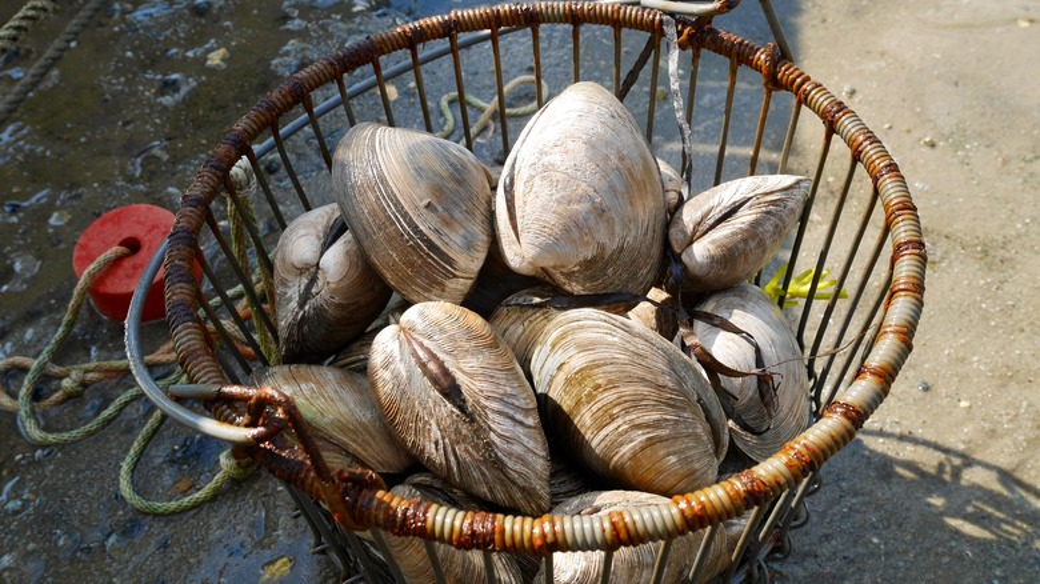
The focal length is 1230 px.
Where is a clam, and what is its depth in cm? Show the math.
Position in the image: (583, 198)
Edge pixels: (572, 86), (594, 291)
Size in the image = √((594 − 572)² + (291 − 86)²) = 206 px
Physical size ≈ 9.0 cm
Distance = focal length × physical size ÷ size in the image = 1230 × 9.0 ÷ 206 = 53.7 cm
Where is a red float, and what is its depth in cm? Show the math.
Position in the image: (128, 268)
Edge pixels: (116, 319), (132, 206)
Size in the image = √((132 − 116)² + (319 − 206)²) = 114 px
Physical size ≈ 6.7 cm
Distance = focal length × physical size ÷ size in the image = 1230 × 6.7 ÷ 114 = 72.3 cm
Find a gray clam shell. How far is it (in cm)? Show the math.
Position in the image: (735, 228)
Edge pixels: (683, 266), (808, 179)
Size in the image = √((808 − 683)² + (266 − 179)²) = 152 px
Physical size ≈ 6.7 cm
Distance = focal length × physical size ÷ size in the image = 1230 × 6.7 ÷ 152 = 54.2 cm
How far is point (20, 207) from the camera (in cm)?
81.4
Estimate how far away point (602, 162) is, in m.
0.532
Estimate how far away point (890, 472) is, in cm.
63.3
